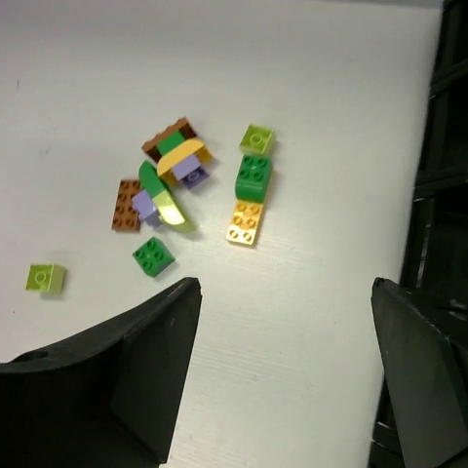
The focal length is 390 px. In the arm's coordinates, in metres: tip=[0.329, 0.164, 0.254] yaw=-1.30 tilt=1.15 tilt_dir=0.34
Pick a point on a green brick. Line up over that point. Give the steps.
Green brick: pixel (46, 278)
Where the gripper would land: (324, 324)
Gap right in the picture ≈ -0.312 m
Gap up in the picture ≈ 0.052 m
Picture right, in the arm's axes = (cos(yaw), sin(yaw)) = (cos(-1.30), sin(-1.30)) = (0.267, -0.964)
Picture up, in the arm's axes = (-sin(yaw), cos(yaw)) = (0.964, 0.267)
Move = gap right · picture right + gap up · picture up = -0.312 · (0.267, -0.964) + 0.052 · (0.964, 0.267) = (-0.033, 0.315) m
New position = tip + move = (0.329, 0.164) + (-0.033, 0.315) = (0.296, 0.479) m
Length of the move = √((-0.033)² + 0.315²) = 0.317 m
Lined up before moving (within 0.02 m)? 0.317 ≥ 0.02, so no
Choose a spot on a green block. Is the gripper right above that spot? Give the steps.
Green block: pixel (255, 168)
Where the gripper would land: (324, 324)
Gap right in the picture ≈ -0.068 m
Gap up in the picture ≈ 0.166 m
Picture right, in the arm's axes = (cos(yaw), sin(yaw)) = (cos(-1.30), sin(-1.30)) = (0.267, -0.964)
Picture up, in the arm's axes = (-sin(yaw), cos(yaw)) = (0.964, 0.267)
Move = gap right · picture right + gap up · picture up = -0.068 · (0.267, -0.964) + 0.166 · (0.964, 0.267) = (0.142, 0.110) m
New position = tip + move = (0.329, 0.164) + (0.142, 0.110) = (0.471, 0.274) m
Length of the move = √(0.142² + 0.110²) = 0.180 m
Lined up (within 0.02 m)? 0.180 ≥ 0.02, so no
